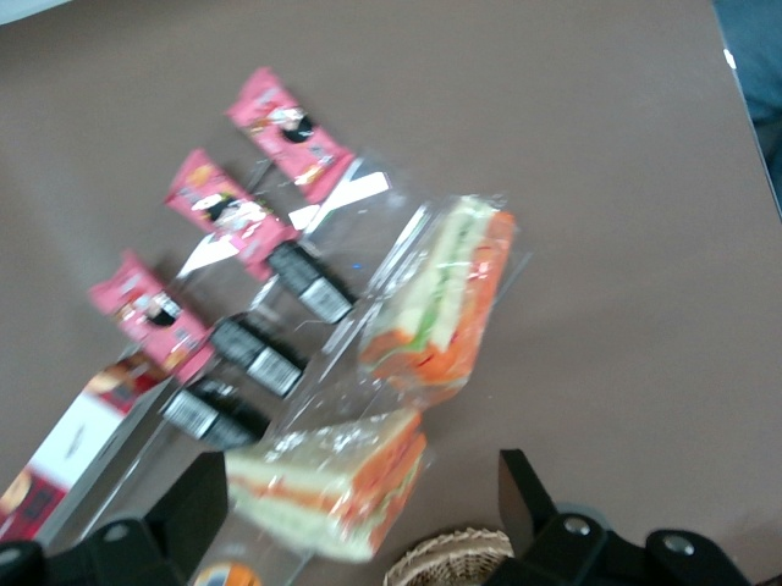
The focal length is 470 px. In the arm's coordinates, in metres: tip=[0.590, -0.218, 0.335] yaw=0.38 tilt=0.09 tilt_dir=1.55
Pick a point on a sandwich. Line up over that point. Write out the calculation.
Sandwich: pixel (422, 338)
Where the gripper would land: (375, 367)
Offset right in the image ≈ 0.026 m
Offset up in the image ≈ 0.025 m
Image right, in the arm's axes = (cos(yaw), sin(yaw)) = (cos(0.38), sin(0.38)) = (0.929, 0.371)
Image up, in the arm's axes = (-sin(yaw), cos(yaw)) = (-0.371, 0.929)
Move = offset right × image right + offset up × image up = 0.026 × (0.929, 0.371) + 0.025 × (-0.371, 0.929) = (0.015, 0.033) m
Target = tip + move = (0.590, -0.218) + (0.015, 0.033) = (0.605, -0.185) m
Length of the move = √(0.015² + 0.033²) = 0.036 m
Lined up to begin with (within 0.02 m)? 0.036 ≥ 0.02, so no
